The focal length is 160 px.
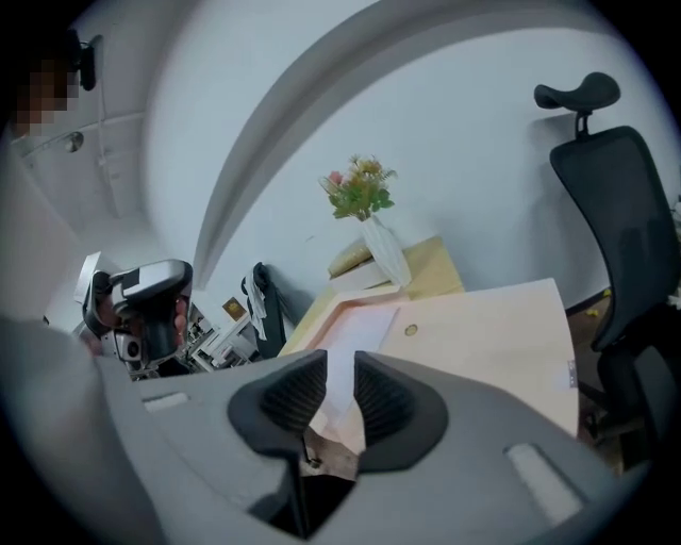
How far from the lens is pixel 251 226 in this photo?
0.94 meters

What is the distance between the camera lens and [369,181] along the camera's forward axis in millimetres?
329

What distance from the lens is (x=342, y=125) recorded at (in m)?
0.48

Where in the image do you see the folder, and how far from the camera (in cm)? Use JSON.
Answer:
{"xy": [484, 330], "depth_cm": 20.0}

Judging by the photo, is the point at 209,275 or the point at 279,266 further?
the point at 209,275

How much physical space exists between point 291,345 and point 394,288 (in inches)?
17.67

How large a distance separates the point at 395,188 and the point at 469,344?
54.6 centimetres

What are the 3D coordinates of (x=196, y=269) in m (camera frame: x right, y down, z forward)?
(-1.689, -0.020, 1.507)

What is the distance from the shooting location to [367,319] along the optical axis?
1.347 ft

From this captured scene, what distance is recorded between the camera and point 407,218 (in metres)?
0.59

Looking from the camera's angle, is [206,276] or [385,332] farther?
[206,276]

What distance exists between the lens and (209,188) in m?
0.67

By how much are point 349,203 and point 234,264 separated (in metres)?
1.33

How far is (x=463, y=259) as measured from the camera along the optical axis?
568 millimetres

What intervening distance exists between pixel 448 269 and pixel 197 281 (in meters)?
2.83

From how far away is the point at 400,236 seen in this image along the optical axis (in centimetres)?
63.4

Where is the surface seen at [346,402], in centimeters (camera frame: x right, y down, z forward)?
(1.0, 24.1, 24.7)

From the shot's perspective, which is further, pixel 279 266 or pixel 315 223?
pixel 279 266
